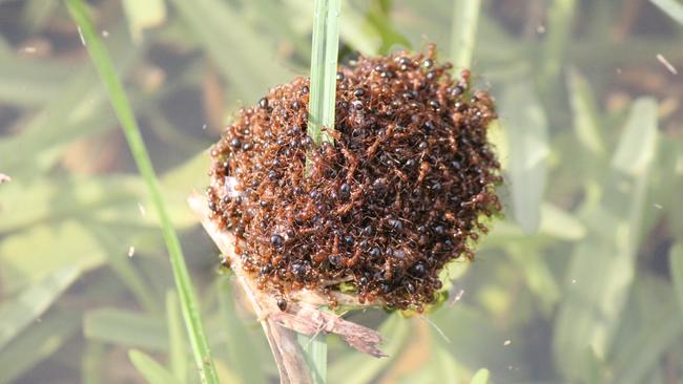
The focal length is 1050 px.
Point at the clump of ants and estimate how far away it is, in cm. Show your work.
Location: (360, 183)
Endpoints: (222, 227), (489, 143)
Size in the image = √((489 − 222)² + (227 − 143)²) = 280 px
Physical size ≈ 5.0 cm
Depth = focal length × physical size ÷ size in the image = 1050 × 5.0 ÷ 280 = 18.8 cm
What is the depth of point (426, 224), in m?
0.188
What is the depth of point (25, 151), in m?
0.268
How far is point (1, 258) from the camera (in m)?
0.263
